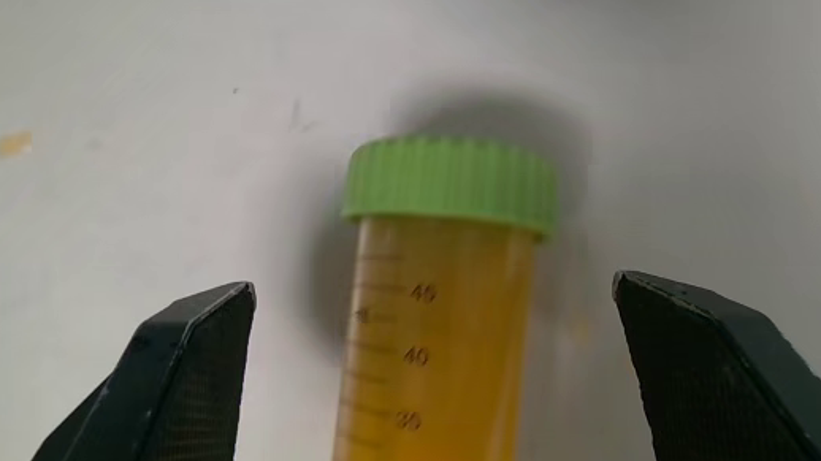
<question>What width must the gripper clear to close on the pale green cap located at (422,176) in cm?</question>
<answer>Measured across, the pale green cap located at (422,176) comes to 1.3 cm.</answer>
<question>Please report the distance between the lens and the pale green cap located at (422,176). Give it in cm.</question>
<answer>Along the camera's viewing axis, the pale green cap located at (422,176) is 10.1 cm out.</answer>
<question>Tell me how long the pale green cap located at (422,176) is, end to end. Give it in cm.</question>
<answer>From one end to the other, the pale green cap located at (422,176) is roughly 3.5 cm.</answer>
